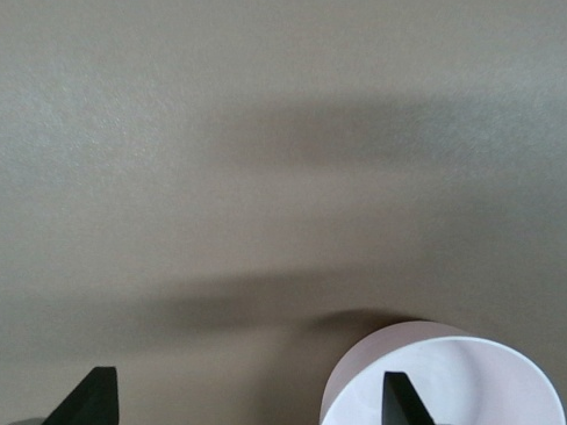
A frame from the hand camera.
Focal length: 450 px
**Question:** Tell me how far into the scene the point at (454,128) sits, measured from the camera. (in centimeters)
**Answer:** 22.6 cm, roughly.

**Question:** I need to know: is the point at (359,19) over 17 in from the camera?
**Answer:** No

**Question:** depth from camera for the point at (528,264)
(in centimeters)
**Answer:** Somewhere near 24.1 cm.

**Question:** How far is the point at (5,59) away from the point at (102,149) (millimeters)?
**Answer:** They're about 57 mm apart.

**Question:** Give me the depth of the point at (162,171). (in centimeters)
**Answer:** 21.8 cm from the camera.

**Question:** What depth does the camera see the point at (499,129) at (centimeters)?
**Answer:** Close to 22.8 cm.

